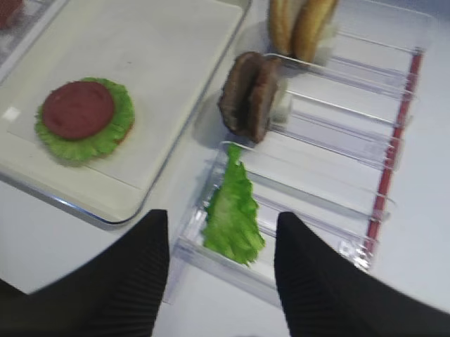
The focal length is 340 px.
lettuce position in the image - (232,210)
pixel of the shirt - not in view
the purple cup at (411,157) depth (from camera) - purple cup not visible
